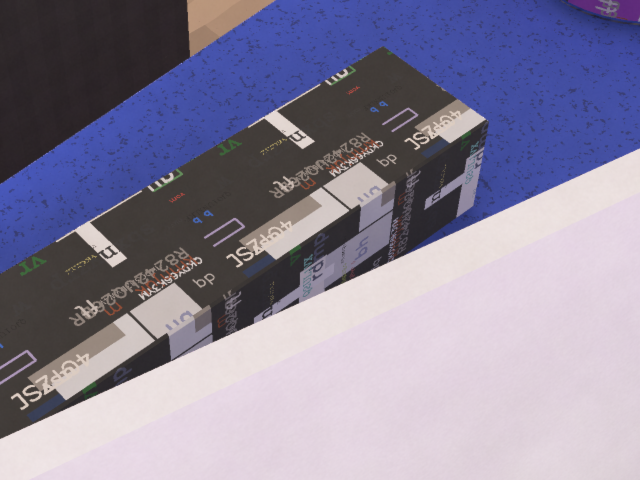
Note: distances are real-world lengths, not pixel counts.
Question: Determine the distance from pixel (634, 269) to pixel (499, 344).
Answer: 2.6 cm

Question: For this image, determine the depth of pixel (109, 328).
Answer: 32.1 cm

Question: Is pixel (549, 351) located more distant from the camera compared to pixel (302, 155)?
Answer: no

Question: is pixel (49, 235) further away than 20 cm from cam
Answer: yes

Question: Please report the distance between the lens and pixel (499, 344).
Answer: 18.7 cm

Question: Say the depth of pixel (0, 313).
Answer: 32.3 cm

